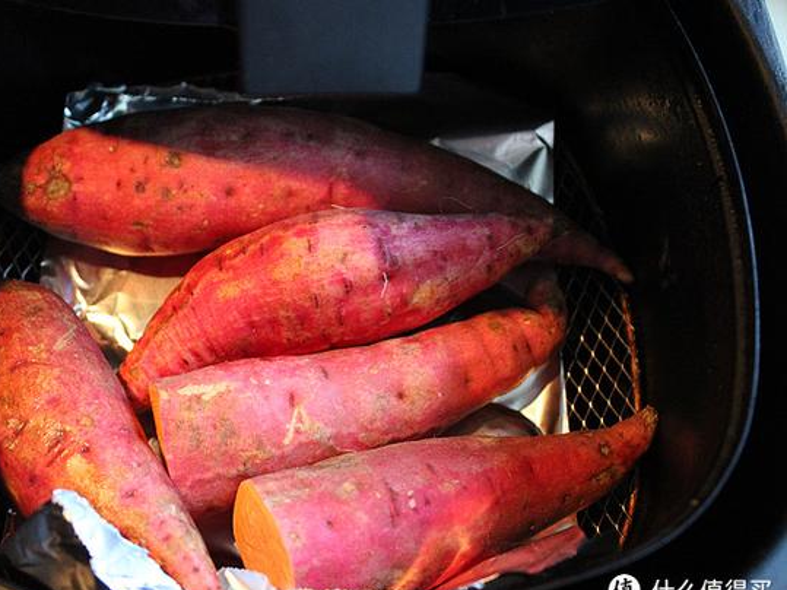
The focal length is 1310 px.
1. Is the surface at (53, 405) in front of the aluminum foil sheet at pixel (151, 281), as seen from the camera?
yes
2. Quick one: depth of the sweet potato at pixel (247, 180) (centimetres)?
37.5 cm
3. how far apart the surface at (53, 405) and the aluminum foil sheet at pixel (151, 281)
I need it in centimetres.
6.9 cm
4. From this vantage point, how far off is the basket mesh grate at pixel (583, 343) (centimetres)?
39.9 cm
5. What depth does the camera see the surface at (66, 57) at (centimetres)?
40.3 cm
